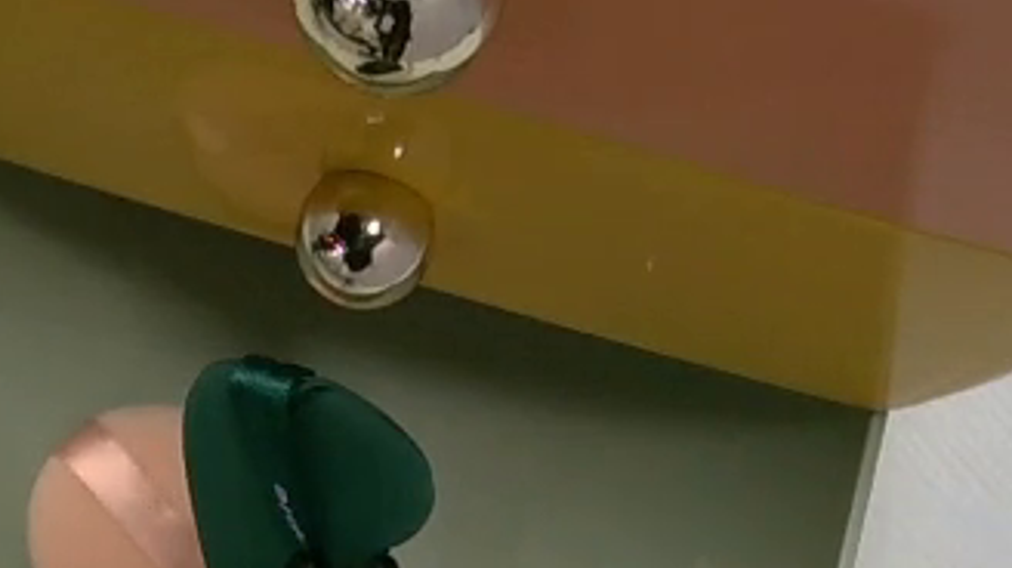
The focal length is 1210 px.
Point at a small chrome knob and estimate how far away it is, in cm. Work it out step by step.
Location: (365, 223)
Endpoints: (349, 308), (376, 175)
Span in the image = √((376 - 349)² + (308 - 175)²) = 136 px
True span ≈ 2.1 cm
Depth = focal length · true span / span in the image = 1210 · 2.1 / 136 = 18.7 cm
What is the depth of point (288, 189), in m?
0.21
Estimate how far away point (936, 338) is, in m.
0.19
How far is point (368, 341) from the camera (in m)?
0.31
